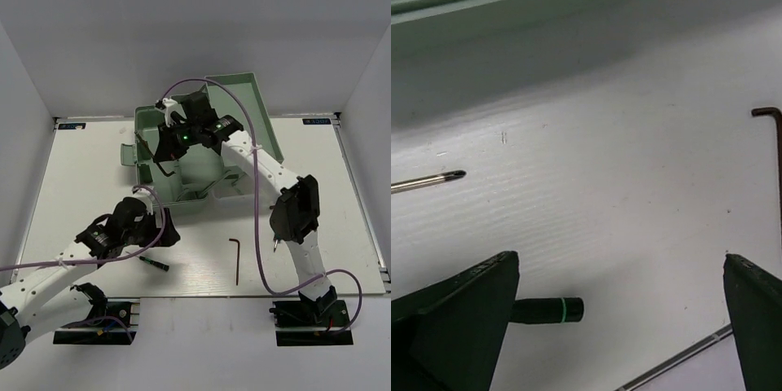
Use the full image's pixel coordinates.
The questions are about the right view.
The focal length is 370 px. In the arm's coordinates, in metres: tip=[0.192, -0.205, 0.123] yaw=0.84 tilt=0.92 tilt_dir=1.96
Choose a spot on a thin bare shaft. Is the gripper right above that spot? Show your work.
Thin bare shaft: pixel (405, 186)
Spot straight below the gripper: (544, 233)
Error right in the image ≈ -0.078 m
Error up in the image ≈ 0.030 m
Image right, in the arm's axes = (cos(yaw), sin(yaw)) = (cos(0.84), sin(0.84)) = (0.667, 0.745)
Image up, in the arm's axes = (-sin(yaw), cos(yaw)) = (-0.745, 0.667)
Move = error right × image right + error up × image up = -0.078 × (0.667, 0.745) + 0.030 × (-0.745, 0.667) = (-0.074, -0.038) m
Target = tip + move = (0.192, -0.205) + (-0.074, -0.038) = (0.118, -0.243) m
Distance to move = √((-0.074)² + (-0.038)²) = 0.083 m
Lined up (within 0.02 m)? 0.083 ≥ 0.02, so no
